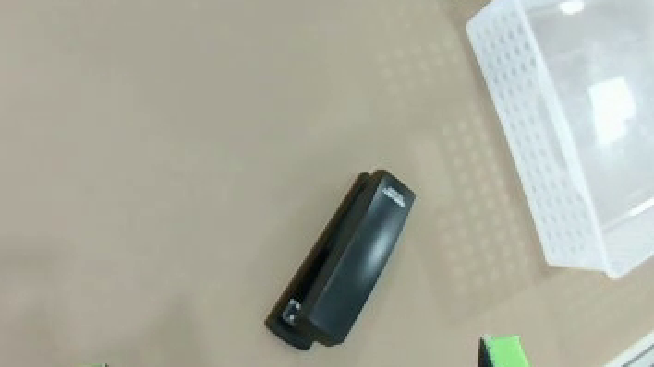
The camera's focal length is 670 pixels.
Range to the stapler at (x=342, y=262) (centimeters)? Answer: 37.7 centimeters
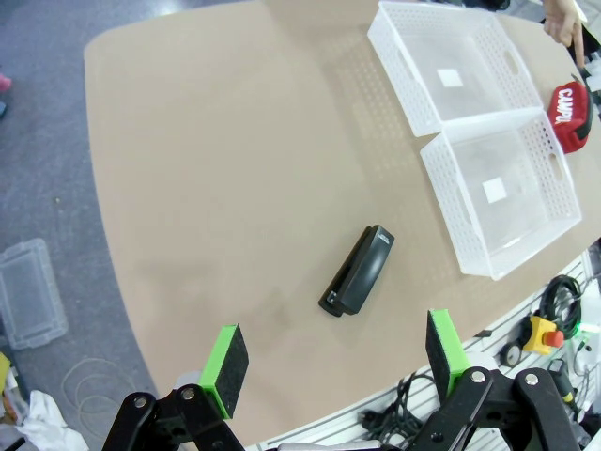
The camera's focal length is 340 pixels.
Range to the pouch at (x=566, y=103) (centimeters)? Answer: 56.4 centimeters
